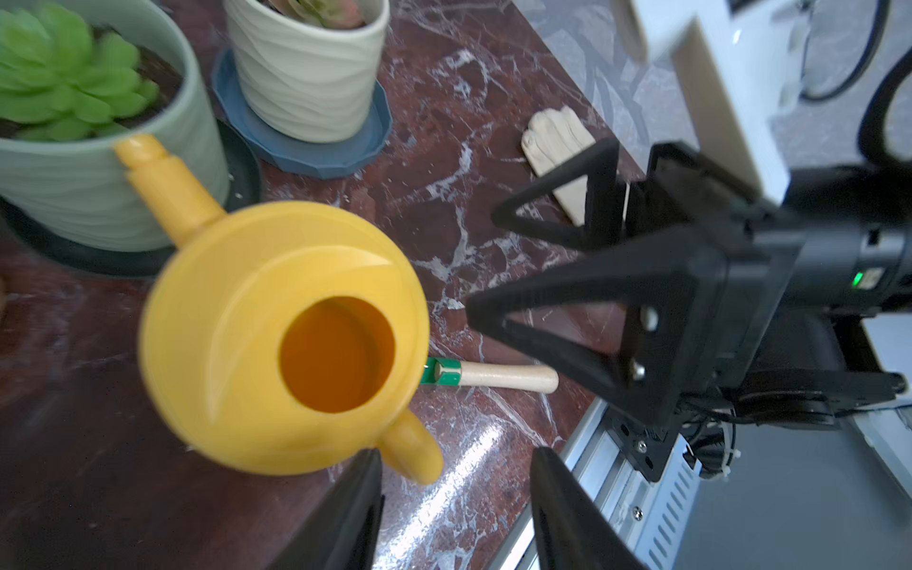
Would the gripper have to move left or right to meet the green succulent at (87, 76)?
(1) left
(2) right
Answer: 1
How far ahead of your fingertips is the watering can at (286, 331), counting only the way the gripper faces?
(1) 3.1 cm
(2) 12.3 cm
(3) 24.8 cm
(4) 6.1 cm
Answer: 1
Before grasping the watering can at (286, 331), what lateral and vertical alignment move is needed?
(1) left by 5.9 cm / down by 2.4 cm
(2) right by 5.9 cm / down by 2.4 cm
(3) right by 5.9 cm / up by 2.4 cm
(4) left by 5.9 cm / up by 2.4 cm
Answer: 4
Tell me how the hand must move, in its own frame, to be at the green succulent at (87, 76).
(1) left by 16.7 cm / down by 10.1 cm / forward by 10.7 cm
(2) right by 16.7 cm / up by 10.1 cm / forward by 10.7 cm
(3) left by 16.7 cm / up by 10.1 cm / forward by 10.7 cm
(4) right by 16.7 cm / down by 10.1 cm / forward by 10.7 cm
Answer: 3
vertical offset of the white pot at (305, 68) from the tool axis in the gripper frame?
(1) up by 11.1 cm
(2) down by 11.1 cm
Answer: 1
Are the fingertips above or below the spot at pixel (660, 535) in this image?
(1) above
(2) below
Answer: 1
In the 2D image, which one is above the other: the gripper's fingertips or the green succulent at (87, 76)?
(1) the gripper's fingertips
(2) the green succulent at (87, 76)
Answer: 2
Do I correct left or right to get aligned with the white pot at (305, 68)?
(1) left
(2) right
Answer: 1
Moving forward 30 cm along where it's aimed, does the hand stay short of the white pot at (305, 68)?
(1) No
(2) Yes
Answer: 1
